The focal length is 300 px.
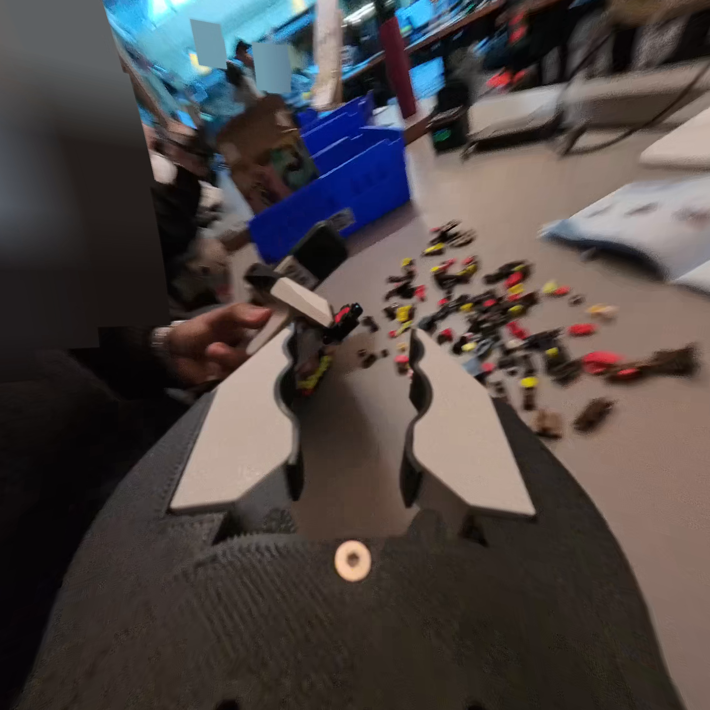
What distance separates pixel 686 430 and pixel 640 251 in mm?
144

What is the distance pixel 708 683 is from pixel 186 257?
1.110 meters

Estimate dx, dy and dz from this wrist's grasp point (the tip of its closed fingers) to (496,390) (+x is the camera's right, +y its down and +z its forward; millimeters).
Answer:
(105, 41, 68)

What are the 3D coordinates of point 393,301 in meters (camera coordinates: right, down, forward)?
(0.045, -0.063, 0.349)

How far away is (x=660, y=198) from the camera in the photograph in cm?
25.7

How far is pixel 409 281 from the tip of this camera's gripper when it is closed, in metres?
0.220

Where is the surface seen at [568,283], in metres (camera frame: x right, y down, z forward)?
(0.187, -0.063, 0.261)

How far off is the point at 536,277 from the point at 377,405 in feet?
0.632

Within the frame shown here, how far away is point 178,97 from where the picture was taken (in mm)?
4232

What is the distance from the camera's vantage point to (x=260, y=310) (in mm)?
221

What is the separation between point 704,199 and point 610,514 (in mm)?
258

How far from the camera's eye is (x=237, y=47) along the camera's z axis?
3176mm

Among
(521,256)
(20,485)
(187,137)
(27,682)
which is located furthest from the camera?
(187,137)

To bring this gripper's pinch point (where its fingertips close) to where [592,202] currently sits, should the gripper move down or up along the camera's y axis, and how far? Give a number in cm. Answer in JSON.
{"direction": "up", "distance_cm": 14.8}

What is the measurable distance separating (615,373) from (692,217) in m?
0.150

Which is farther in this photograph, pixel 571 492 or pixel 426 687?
pixel 571 492

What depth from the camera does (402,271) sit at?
38.2 cm

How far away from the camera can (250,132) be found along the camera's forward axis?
0.512 metres

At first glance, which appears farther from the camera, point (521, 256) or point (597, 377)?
point (521, 256)

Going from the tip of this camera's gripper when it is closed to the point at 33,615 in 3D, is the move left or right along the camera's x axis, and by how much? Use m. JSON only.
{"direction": "left", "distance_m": 0.146}

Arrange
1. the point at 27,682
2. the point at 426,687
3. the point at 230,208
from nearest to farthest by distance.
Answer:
the point at 426,687
the point at 27,682
the point at 230,208

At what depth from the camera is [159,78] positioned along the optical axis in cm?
417.7

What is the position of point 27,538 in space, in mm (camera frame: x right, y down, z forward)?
(-161, 91, 147)

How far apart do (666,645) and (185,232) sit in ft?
3.562

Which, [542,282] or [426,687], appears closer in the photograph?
[426,687]

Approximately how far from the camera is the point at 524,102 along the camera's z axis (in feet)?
2.002

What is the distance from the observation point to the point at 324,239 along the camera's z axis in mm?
293
